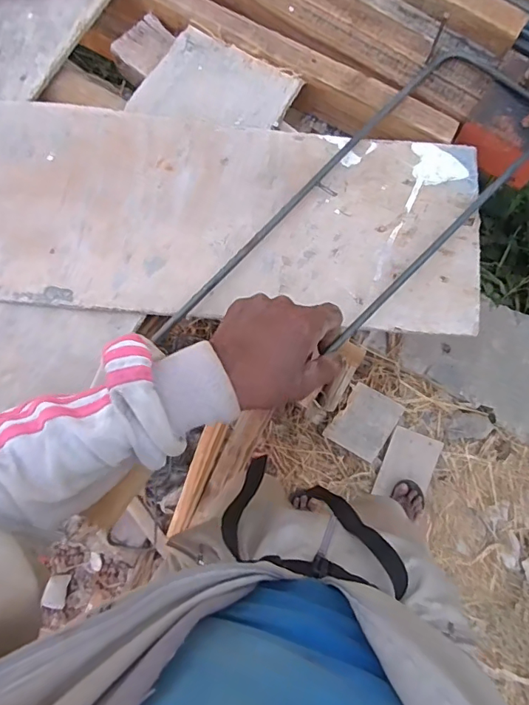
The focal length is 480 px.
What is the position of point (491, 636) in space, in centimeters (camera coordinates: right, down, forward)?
(64.3, 80.2, 130.6)

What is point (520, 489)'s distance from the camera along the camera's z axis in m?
1.41

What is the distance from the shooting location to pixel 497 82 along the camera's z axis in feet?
1.66

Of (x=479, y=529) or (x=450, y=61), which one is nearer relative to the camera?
(x=450, y=61)

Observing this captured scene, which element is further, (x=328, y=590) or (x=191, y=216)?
(x=191, y=216)

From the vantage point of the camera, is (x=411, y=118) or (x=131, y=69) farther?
(x=131, y=69)

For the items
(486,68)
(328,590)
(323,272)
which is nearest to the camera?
(328,590)

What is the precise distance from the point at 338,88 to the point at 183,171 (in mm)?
188

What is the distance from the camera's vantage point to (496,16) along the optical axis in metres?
0.53

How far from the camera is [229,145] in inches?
19.46

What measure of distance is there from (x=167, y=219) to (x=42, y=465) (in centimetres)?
25.6

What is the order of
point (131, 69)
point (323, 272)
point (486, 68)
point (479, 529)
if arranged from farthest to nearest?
point (479, 529)
point (131, 69)
point (486, 68)
point (323, 272)

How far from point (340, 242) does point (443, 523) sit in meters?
1.22

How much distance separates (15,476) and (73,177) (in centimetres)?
29.8

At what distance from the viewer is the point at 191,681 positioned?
22.3 centimetres

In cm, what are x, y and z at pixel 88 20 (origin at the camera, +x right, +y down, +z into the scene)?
(-18.8, -35.7, 54.0)

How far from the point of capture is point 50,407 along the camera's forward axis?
0.35 metres

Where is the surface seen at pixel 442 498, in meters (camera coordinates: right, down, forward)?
(0.540, 0.442, 1.418)

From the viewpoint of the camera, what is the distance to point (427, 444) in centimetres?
144.4

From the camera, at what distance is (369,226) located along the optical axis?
18.56 inches

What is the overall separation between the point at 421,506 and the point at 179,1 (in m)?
1.27

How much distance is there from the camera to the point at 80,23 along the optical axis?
53.8 centimetres

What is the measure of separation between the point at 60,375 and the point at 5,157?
9.07 inches
